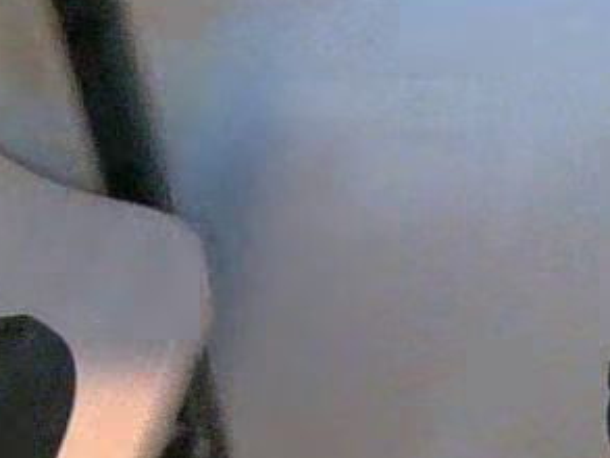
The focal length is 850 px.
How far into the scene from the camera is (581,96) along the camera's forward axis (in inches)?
13.11

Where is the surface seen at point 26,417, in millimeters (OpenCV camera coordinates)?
(-29, 19, 85)

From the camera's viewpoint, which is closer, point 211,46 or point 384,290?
point 211,46

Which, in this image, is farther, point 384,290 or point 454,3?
point 384,290

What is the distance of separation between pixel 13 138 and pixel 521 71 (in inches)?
8.33

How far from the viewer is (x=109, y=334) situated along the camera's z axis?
269mm

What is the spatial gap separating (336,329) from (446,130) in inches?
5.21

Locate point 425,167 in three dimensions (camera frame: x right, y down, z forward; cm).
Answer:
(5.1, -2.5, 36.6)

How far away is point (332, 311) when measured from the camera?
429 millimetres

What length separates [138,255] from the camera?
0.979ft

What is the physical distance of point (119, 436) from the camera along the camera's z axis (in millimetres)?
237

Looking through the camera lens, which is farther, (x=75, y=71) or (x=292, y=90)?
(x=292, y=90)

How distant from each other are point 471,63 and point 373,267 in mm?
114

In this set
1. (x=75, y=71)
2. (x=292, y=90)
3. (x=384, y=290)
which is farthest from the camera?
(x=384, y=290)

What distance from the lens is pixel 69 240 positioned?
0.998ft

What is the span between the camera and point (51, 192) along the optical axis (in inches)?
12.78

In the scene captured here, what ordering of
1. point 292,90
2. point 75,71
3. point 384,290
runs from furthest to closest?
point 384,290 > point 292,90 > point 75,71

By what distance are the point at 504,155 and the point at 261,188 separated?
0.349ft

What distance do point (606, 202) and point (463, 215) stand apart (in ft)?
0.194

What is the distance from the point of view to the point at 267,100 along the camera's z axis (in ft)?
1.166

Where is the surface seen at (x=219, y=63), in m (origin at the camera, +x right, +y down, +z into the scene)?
(-0.035, -0.066, 0.347)

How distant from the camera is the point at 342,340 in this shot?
0.441 m

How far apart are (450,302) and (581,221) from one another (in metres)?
0.075
